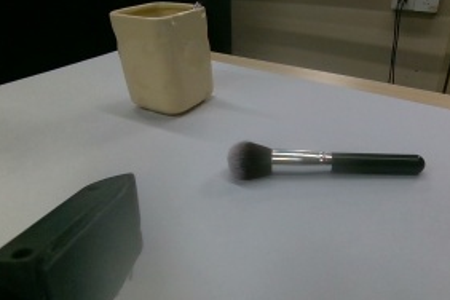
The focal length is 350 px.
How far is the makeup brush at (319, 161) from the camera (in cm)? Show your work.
Real size ≈ 16.1 cm
Opposite edges: (228, 161), (423, 161)
Apparent size = 423 - 228 = 195 px
Depth = focal length × real size / apparent size = 350 × 16.1 / 195 = 28.9 cm
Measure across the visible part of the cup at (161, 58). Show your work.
Real size ≈ 9.6 cm
Opposite edges: (122, 63), (209, 52)
Apparent size = √((209 - 122)² + (63 - 52)²) = 88 px
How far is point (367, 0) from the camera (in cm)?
138.7
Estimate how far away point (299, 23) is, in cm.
157.6
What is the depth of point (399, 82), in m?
1.489
